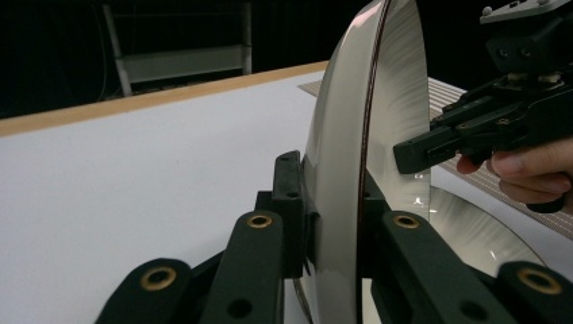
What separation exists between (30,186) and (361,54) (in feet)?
1.155

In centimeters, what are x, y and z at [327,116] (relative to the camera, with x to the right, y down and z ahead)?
(1.1, -1.2, 7.9)

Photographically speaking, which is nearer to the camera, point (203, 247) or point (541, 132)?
point (541, 132)

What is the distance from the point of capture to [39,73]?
1325mm

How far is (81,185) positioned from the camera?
299 millimetres

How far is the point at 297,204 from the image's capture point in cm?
8.3

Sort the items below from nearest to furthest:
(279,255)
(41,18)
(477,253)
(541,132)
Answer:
(279,255), (541,132), (477,253), (41,18)

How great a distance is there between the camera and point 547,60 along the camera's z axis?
178 mm

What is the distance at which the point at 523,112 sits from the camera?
0.593 feet

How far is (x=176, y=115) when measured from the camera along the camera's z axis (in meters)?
0.432

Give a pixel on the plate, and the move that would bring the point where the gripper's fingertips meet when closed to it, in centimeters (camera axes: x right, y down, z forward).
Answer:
(345, 203), offset (0.5, 0.3, -4.0)

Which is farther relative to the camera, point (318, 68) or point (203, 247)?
point (318, 68)

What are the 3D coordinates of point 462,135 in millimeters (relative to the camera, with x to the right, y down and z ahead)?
(120, -18, 199)

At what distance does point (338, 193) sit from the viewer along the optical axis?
0.246 ft

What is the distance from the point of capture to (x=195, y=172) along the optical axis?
33.0 cm

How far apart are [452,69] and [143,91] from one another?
5.059ft

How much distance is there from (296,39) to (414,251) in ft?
6.226

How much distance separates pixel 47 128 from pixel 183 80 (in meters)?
1.493
